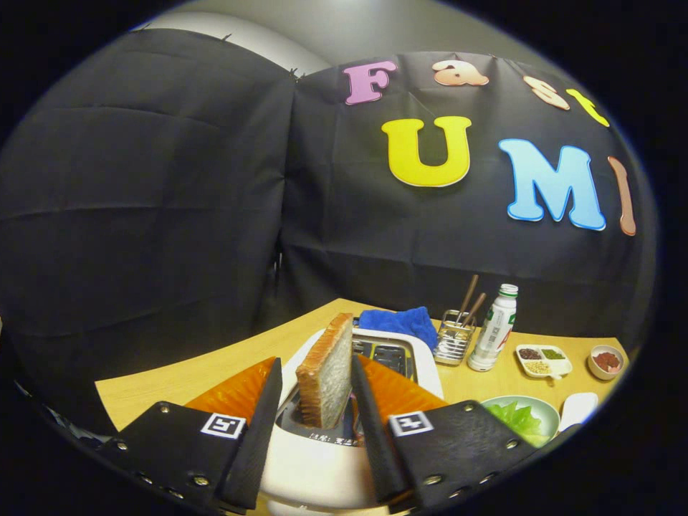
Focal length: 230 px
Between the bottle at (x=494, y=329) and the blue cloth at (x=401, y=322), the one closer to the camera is the bottle.
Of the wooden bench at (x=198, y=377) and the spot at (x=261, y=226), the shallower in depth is the wooden bench at (x=198, y=377).
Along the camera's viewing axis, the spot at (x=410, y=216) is 29.0 inches out.
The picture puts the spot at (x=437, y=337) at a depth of 17.6 inches.
